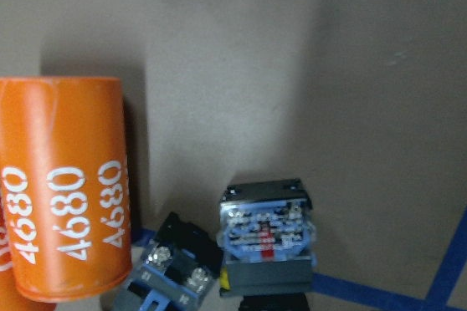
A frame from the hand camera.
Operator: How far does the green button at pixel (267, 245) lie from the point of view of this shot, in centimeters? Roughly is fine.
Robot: about 15 cm
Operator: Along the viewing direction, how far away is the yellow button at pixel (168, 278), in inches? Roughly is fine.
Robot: about 6 in
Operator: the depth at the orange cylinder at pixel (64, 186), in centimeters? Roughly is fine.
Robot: about 13 cm
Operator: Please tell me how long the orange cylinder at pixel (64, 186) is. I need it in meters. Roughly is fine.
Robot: about 0.08 m
